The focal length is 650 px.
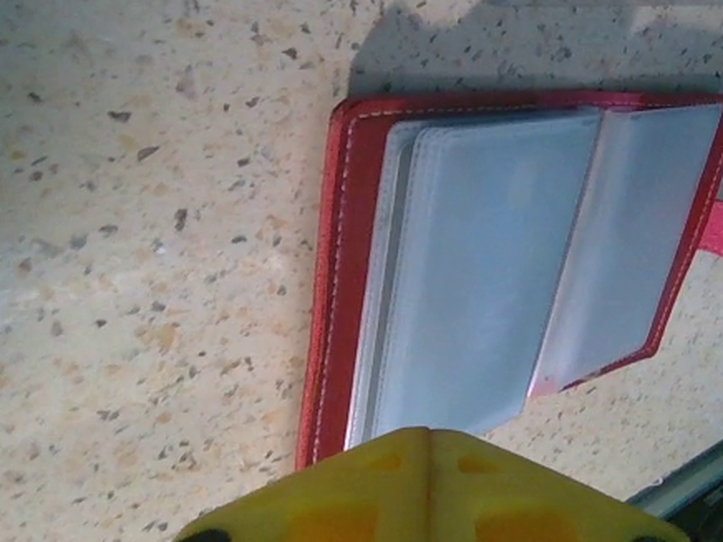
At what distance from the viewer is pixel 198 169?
0.116 metres

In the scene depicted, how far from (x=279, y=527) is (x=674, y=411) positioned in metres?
0.306

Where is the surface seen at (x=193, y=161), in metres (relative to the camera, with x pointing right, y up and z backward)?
(-0.029, 0.019, -0.114)

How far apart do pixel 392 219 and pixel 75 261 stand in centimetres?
5.9

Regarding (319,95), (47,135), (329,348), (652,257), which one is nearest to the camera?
(47,135)

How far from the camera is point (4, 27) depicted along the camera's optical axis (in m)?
0.090

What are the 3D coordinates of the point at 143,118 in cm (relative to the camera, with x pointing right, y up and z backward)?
(-3.5, 2.5, -10.6)

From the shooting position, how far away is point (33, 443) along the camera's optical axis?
12.4 centimetres

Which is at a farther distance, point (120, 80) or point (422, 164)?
point (422, 164)

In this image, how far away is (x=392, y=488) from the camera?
0.075 metres

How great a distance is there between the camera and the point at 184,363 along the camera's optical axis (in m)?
0.135

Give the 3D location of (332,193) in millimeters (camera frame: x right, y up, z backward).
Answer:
(-5, 15, -125)

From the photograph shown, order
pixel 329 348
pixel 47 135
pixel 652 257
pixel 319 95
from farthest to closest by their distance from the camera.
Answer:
pixel 652 257
pixel 329 348
pixel 319 95
pixel 47 135

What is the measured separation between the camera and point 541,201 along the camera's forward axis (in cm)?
15.4

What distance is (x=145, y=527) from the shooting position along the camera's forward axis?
15.0 centimetres

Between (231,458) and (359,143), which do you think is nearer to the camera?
(359,143)

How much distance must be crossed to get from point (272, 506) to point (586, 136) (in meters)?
0.120

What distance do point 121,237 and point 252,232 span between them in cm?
2.5

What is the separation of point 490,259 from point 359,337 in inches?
1.43

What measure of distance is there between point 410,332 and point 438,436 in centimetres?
6.3

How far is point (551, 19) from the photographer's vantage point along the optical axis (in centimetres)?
14.5

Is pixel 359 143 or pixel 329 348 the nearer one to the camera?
pixel 359 143

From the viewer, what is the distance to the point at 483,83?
14.3 cm
